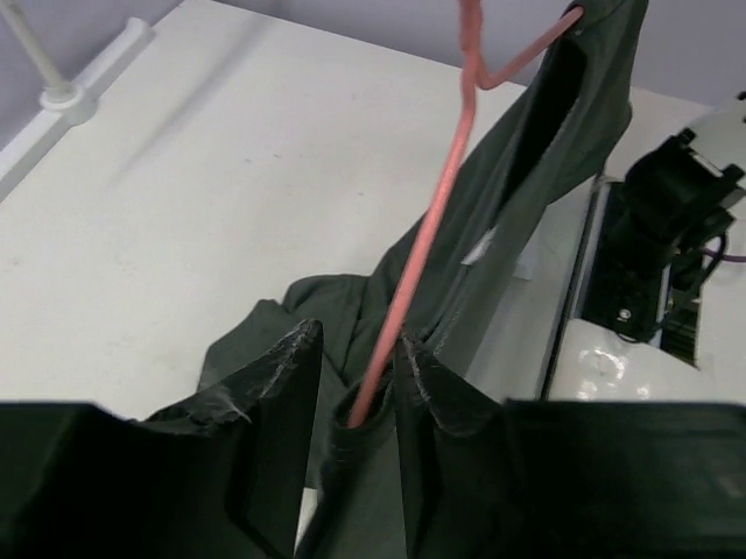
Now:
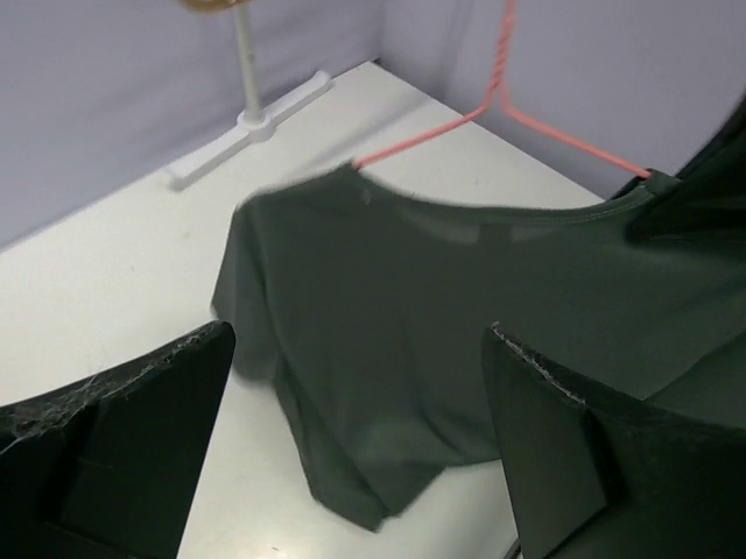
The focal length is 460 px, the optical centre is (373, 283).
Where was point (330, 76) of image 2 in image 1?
[147, 23]
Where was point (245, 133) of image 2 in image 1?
[56, 116]
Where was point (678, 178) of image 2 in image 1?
moved
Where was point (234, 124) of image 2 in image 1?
[38, 108]
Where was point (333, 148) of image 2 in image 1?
[176, 105]
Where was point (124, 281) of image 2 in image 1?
out of view
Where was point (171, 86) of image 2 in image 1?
out of view
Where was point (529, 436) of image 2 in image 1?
on the gripper
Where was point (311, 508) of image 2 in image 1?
hidden
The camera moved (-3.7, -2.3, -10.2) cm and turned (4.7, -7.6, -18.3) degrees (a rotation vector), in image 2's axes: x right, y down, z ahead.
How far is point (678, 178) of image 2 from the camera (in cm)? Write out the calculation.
Match in image 1: it moved, so can't triangulate
Estimated depth: about 26.7 cm
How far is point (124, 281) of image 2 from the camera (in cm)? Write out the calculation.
Match in image 1: out of view, so can't triangulate
Estimated depth: about 59.0 cm
